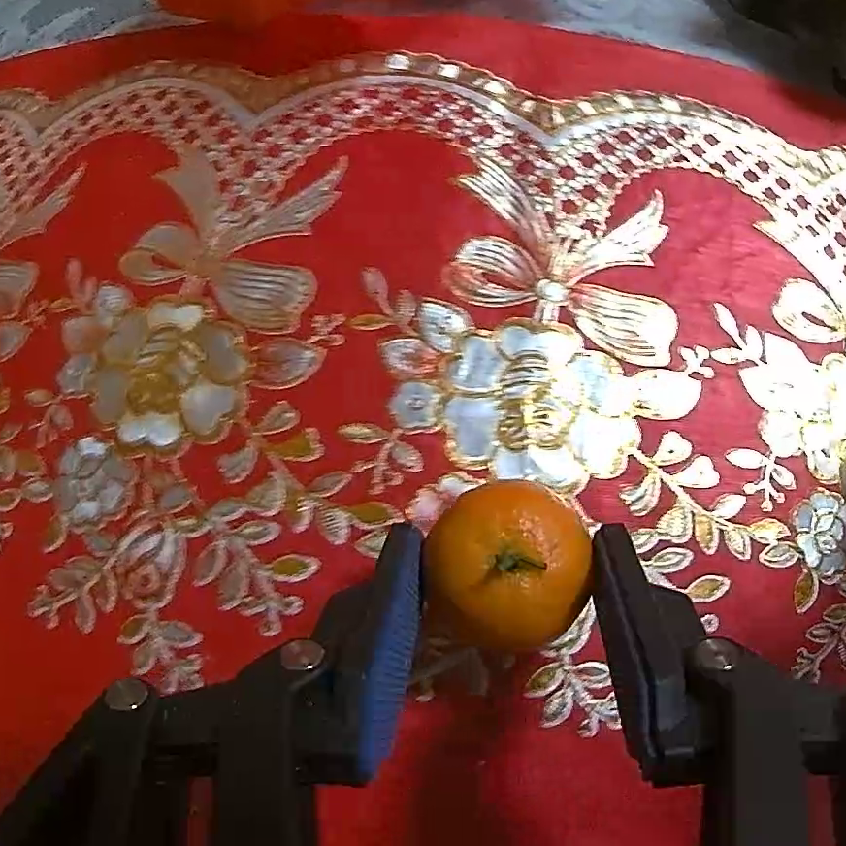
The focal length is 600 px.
### What gripper opening do I need for the orange fruit at column 504, row 562? (in inches)
1.2

### Please report the distance between the lens and the orange fruit at column 504, row 562. (in inches)
4.1

